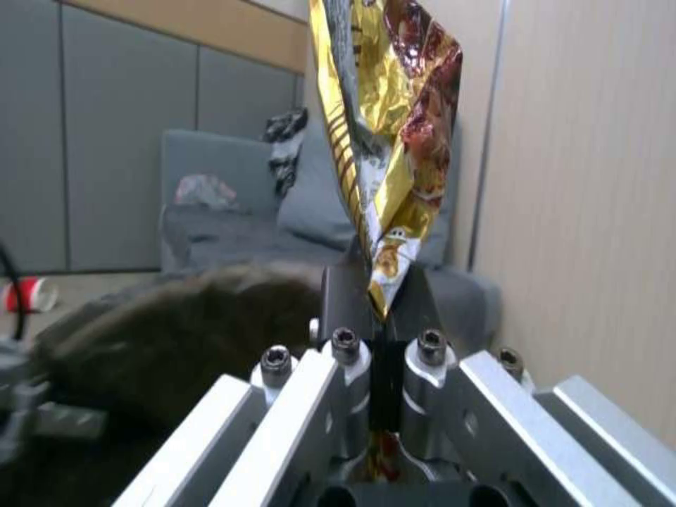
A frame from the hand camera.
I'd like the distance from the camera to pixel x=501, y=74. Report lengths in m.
0.975 m
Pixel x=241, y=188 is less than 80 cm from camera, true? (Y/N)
N
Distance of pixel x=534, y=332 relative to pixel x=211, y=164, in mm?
1406 mm
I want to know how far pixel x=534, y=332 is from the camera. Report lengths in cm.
93.3 cm
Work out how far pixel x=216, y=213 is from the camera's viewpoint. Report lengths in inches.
54.2 in
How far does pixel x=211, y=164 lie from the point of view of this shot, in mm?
1618 mm
